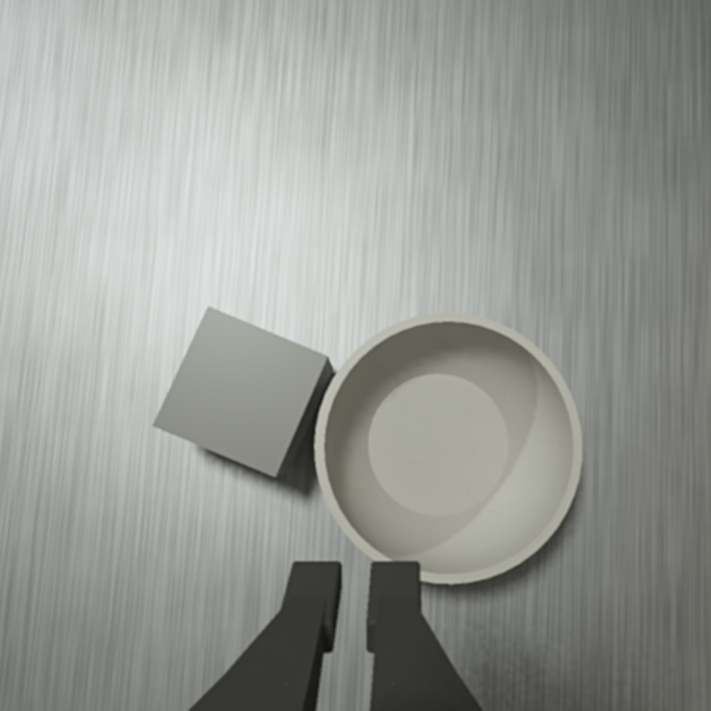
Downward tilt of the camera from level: 83 deg
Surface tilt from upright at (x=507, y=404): 44 deg
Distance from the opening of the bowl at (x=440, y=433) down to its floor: 5 cm
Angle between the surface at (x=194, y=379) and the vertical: 90 deg
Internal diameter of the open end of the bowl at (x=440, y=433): 12 cm
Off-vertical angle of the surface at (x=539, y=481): 24 deg
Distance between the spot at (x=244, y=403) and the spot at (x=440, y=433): 11 cm
